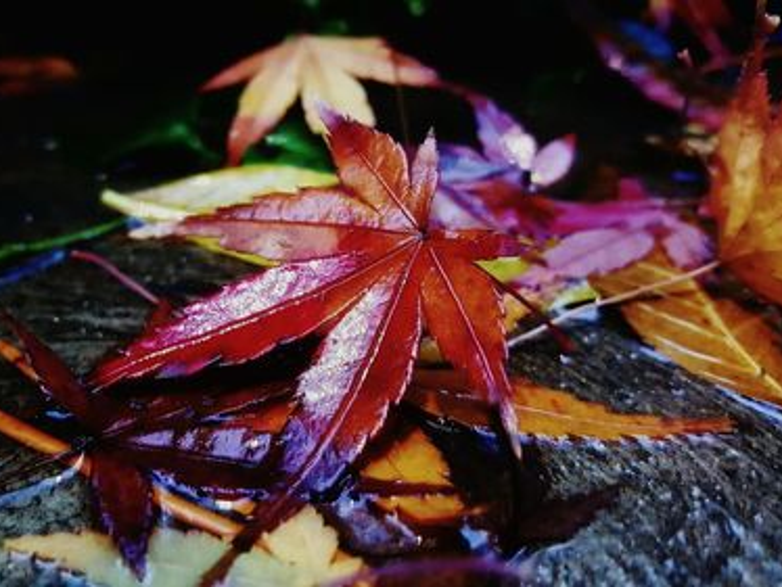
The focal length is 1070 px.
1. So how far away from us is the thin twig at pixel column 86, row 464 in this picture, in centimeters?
13.8
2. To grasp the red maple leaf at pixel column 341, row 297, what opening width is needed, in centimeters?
5.6
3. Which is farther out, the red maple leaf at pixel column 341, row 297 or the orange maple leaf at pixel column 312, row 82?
orange maple leaf
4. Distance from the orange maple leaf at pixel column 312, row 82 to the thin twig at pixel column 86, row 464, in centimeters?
11.1
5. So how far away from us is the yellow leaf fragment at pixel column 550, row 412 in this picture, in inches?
5.8
